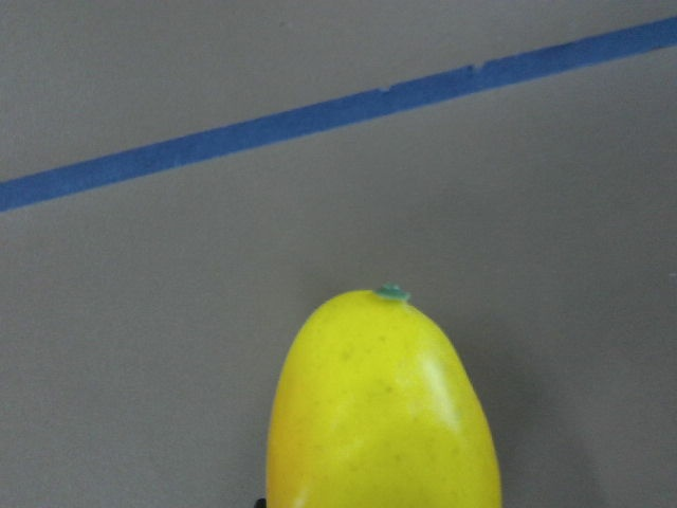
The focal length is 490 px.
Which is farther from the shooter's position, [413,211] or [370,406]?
[413,211]

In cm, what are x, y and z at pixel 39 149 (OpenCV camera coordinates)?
(-10.3, -3.7, 16.9)

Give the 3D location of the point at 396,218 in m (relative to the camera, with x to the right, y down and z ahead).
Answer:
(0.020, -0.013, 0.171)

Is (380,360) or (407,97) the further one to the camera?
(407,97)

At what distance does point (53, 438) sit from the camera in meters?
0.17

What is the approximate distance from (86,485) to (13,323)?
2.43 inches

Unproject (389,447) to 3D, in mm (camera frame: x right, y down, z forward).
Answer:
(12, 45, 116)

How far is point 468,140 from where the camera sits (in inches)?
6.74

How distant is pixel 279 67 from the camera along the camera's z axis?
0.17 metres

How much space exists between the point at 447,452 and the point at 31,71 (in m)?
0.18

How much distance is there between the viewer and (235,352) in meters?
0.17

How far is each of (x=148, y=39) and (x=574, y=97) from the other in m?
0.15

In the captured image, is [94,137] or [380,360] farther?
[94,137]

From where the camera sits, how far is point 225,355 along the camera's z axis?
171 mm

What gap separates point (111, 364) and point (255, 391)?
1.99 inches

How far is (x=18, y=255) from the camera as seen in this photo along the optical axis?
6.67 inches

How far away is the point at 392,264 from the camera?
171mm

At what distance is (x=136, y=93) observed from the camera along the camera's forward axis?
0.555ft

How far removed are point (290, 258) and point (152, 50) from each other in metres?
0.09

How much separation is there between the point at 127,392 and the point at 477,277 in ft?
0.42

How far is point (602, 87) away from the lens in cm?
17.1
